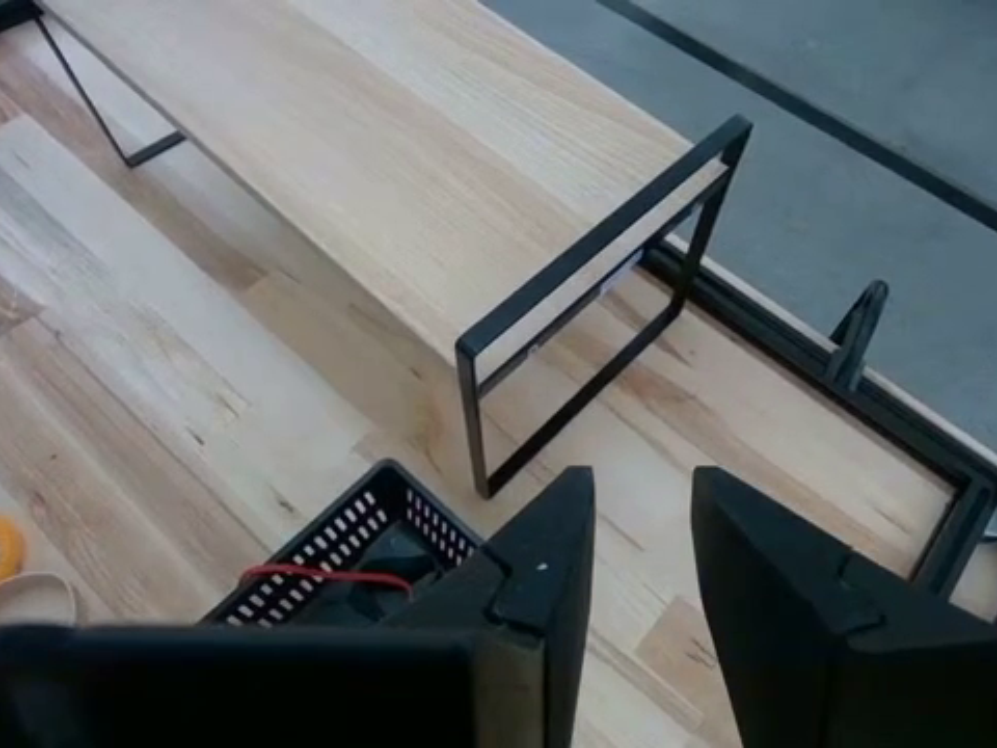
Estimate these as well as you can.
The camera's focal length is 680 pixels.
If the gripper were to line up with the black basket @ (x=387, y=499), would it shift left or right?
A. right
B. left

B.

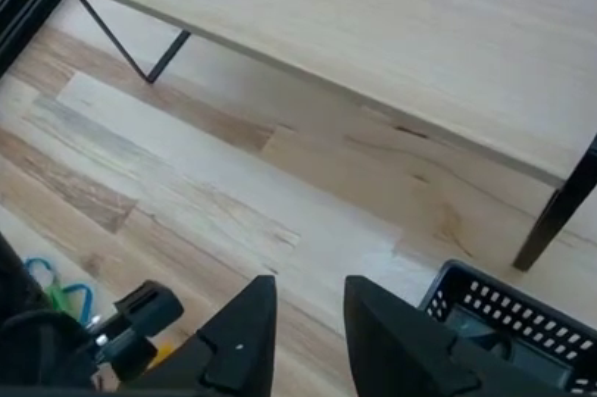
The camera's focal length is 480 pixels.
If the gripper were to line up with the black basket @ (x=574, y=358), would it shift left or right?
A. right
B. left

A.

